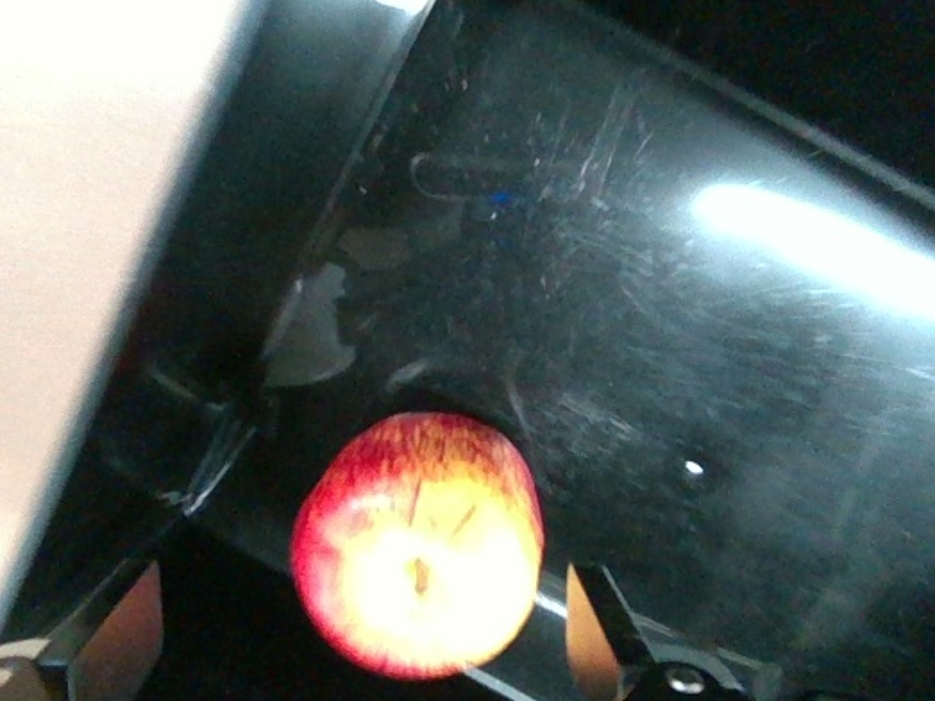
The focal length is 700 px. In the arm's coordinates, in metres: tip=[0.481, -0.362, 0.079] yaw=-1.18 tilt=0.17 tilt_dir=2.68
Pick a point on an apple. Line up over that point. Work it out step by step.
Apple: pixel (415, 539)
Where the gripper would land: (379, 558)
Offset right in the image ≈ 0.010 m
Offset up in the image ≈ 0.007 m
Image right, in the arm's axes = (cos(yaw), sin(yaw)) = (cos(-1.18), sin(-1.18)) = (0.381, -0.925)
Image up, in the arm's axes = (-sin(yaw), cos(yaw)) = (0.925, 0.381)
Move = offset right × image right + offset up × image up = 0.010 × (0.381, -0.925) + 0.007 × (0.925, 0.381) = (0.010, -0.007) m
Goal = tip + move = (0.481, -0.362) + (0.010, -0.007) = (0.491, -0.369) m
Distance to move = √(0.010² + (-0.007)²) = 0.012 m
Lined up before the move (within 0.02 m)? 0.012 < 0.02, so yes
